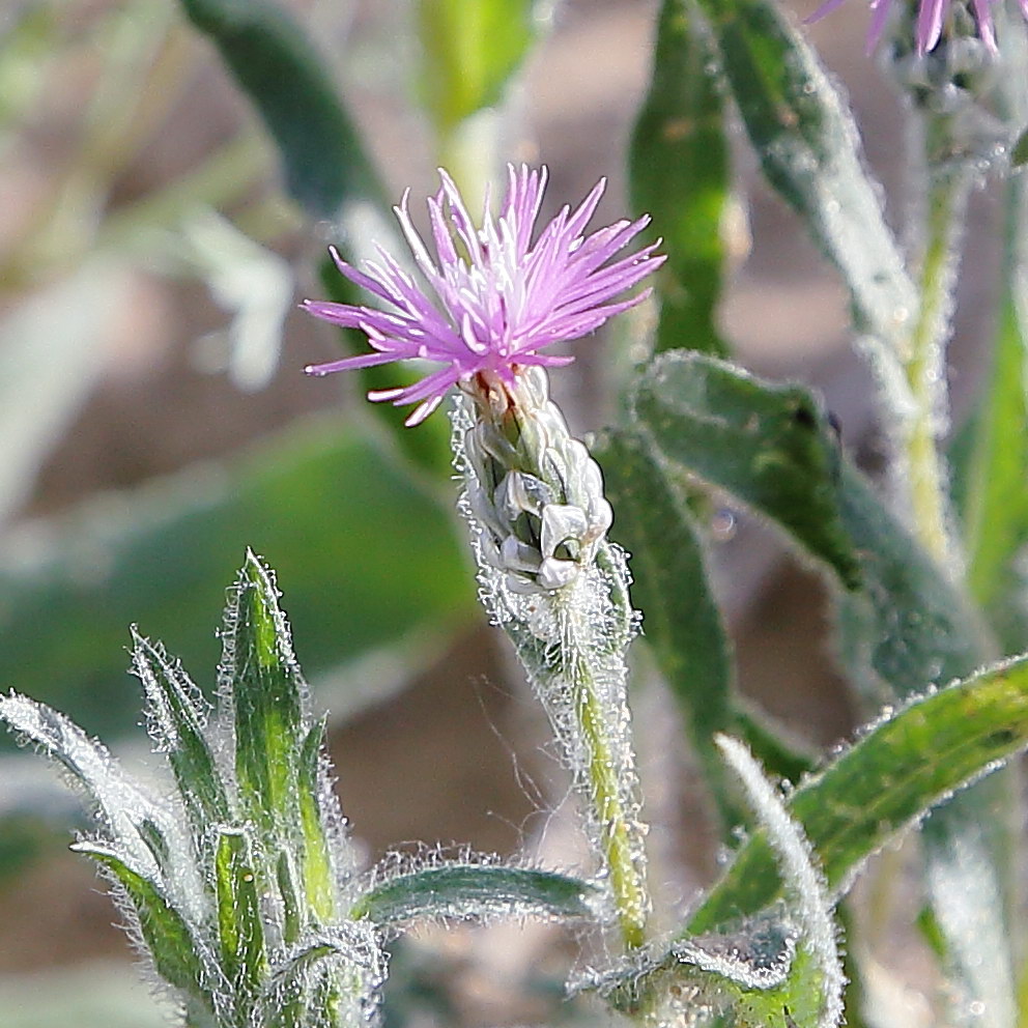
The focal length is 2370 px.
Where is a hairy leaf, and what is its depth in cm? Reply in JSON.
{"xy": [262, 697], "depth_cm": 11.9}
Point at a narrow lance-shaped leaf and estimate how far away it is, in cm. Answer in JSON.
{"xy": [674, 596], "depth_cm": 15.0}
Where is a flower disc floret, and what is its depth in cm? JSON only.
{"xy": [487, 289], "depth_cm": 11.2}
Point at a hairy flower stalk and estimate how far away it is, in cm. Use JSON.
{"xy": [529, 458], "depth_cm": 11.4}
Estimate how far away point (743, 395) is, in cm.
14.5
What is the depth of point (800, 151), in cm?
15.1
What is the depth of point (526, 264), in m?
0.113
